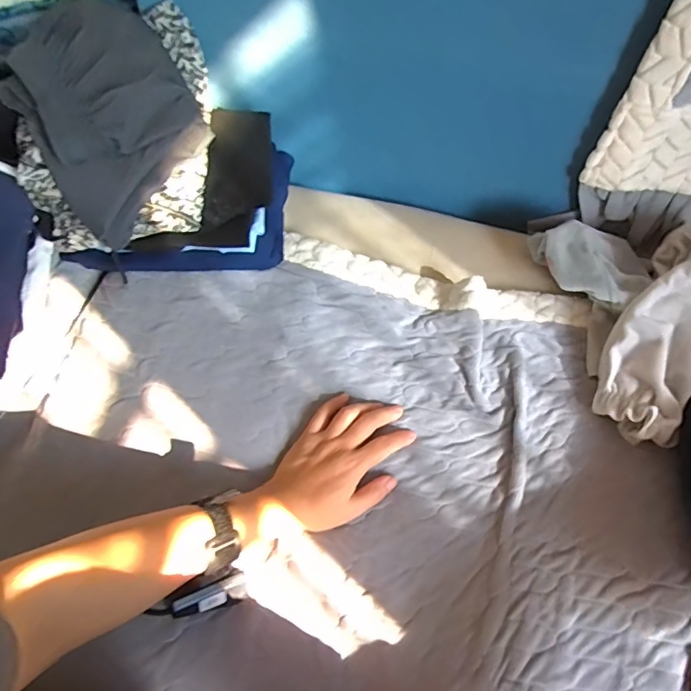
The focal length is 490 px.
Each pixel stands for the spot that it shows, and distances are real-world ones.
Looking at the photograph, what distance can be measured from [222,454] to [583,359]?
43.2 centimetres

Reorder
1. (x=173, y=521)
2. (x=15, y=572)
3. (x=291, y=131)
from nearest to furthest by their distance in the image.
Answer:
(x=15, y=572) < (x=173, y=521) < (x=291, y=131)

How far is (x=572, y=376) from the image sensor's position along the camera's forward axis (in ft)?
1.876

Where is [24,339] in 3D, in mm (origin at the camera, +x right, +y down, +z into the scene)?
(-384, -7, 585)

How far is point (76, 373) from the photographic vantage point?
1.857 ft

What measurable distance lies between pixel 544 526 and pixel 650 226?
1.333ft

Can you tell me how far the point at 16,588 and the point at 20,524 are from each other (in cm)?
23.9

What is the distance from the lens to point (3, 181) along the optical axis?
54.8cm

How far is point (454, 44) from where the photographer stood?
1.904 ft

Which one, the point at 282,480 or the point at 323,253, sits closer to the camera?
the point at 282,480

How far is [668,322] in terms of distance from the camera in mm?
543

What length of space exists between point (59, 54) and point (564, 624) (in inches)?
29.40

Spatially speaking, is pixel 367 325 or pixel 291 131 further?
pixel 291 131

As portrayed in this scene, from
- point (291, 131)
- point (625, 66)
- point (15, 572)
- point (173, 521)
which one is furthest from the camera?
point (291, 131)

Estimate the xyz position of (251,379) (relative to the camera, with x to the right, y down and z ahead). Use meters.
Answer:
(-0.108, 0.039, 0.558)

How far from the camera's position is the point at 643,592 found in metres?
0.464

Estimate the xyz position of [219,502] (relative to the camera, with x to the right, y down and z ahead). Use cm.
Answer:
(-11.4, 14.2, 43.6)

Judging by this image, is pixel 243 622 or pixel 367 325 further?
pixel 367 325

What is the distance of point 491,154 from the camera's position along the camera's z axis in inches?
26.31

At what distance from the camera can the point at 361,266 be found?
0.621 meters

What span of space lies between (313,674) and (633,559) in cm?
32.9

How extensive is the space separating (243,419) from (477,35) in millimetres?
506

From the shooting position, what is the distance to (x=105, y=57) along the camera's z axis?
1.634ft
